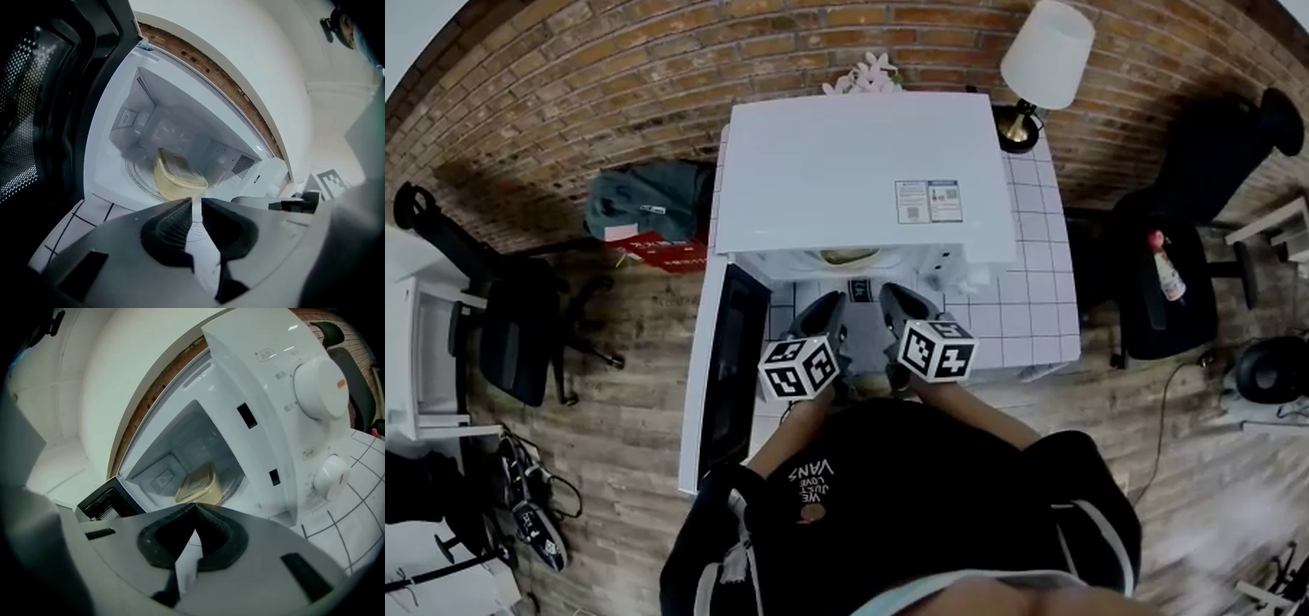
Taking depth into account, what's the distance between the yellowish food container near (x=177, y=177) and the point at (x=212, y=200)? (Unit: inches) Round it. Format: JSON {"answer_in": 4}
Taking depth into account, what's the distance between the point at (x=132, y=143) and the point at (x=137, y=94)? (Unit: inches) Round it. Format: JSON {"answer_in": 8}
Taking depth into account, what's the distance between the point at (x=209, y=94) and the point at (x=252, y=164)? (Unit: inches) Round it. Format: JSON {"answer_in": 7}
Taking depth into account, what's the distance between the point at (x=133, y=135) and the point at (x=190, y=178)? (Unit: inches) Round it. Format: JSON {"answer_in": 10}
Give me the depth of the yellowish food container near (x=177, y=177). (Unit: inches) Round it. Format: JSON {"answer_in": 7}
